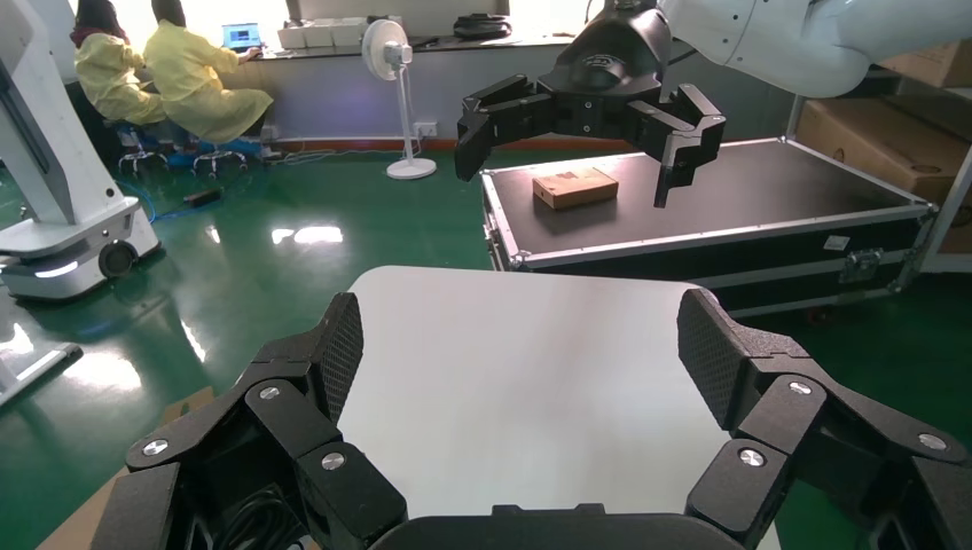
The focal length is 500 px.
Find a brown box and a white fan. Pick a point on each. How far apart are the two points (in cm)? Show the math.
Brown box: at (575, 188), depth ~ 161.3 cm
White fan: at (386, 50), depth ~ 282.7 cm
Difference in the image plane ~ 132.6 cm
Depth difference = 282.7 - 161.3 = 121.4 cm
Straight-line distance = sqrt(difference in the image plane**2 + depth difference**2) = sqrt(132.6**2 + 121.4**2) = 179.8 cm
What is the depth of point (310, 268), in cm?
247.7
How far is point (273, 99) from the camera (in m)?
3.587
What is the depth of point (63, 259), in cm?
227.7
